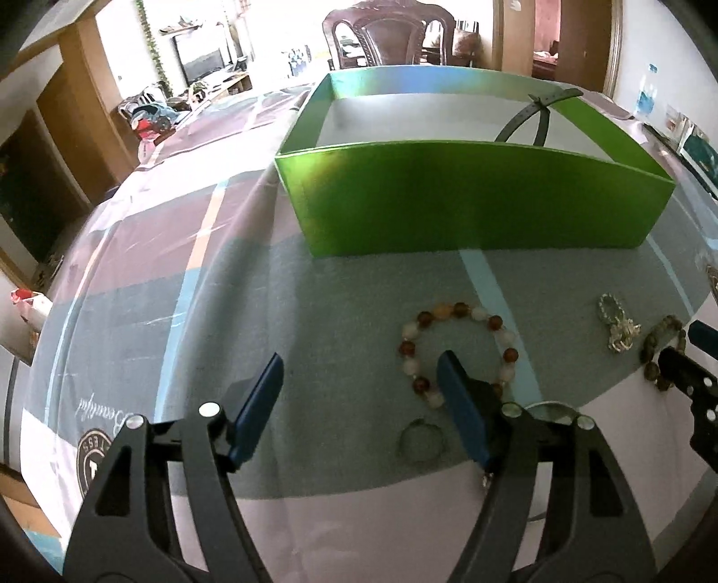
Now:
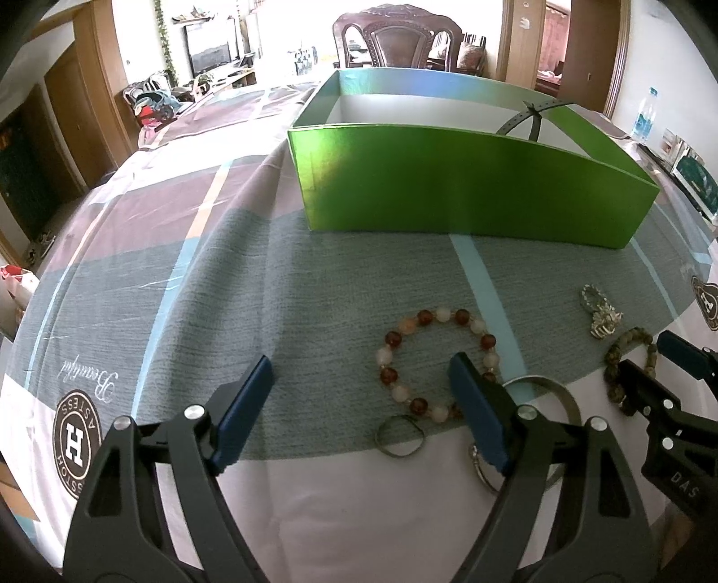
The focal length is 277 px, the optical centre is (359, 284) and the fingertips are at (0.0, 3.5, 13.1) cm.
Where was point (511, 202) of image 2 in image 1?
[522, 212]
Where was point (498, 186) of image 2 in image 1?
[507, 197]
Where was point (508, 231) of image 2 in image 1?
[520, 242]
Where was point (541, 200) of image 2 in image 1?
[553, 208]
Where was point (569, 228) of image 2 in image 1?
[583, 232]
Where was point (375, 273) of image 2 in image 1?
[383, 301]
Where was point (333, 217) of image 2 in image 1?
[333, 242]
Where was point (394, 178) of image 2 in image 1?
[394, 199]
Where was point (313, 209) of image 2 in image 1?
[311, 236]
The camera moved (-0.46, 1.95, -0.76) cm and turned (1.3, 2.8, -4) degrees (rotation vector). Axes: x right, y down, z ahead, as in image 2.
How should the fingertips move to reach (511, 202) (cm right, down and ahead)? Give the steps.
In image 1: (522, 212)
Lens distortion: too large to triangulate
Depth ≈ 14.6 cm
Right of the camera ≈ 9.3 cm
Down from the camera ≈ -5.1 cm
Offset = (right, down, depth) - fingertips = (9.3, -5.1, 14.6) - (0.0, 3.5, 13.1) = (9.3, -8.6, 1.5) cm
Would the fingertips close on that exact spot? no
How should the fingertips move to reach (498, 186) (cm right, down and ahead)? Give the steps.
In image 1: (507, 197)
Lens distortion: too large to triangulate
Depth ≈ 13.8 cm
Right of the camera ≈ 8.0 cm
Down from the camera ≈ -5.7 cm
Offset = (right, down, depth) - fingertips = (8.0, -5.7, 13.8) - (0.0, 3.5, 13.1) = (8.0, -9.2, 0.7) cm
Would the fingertips close on that exact spot? no
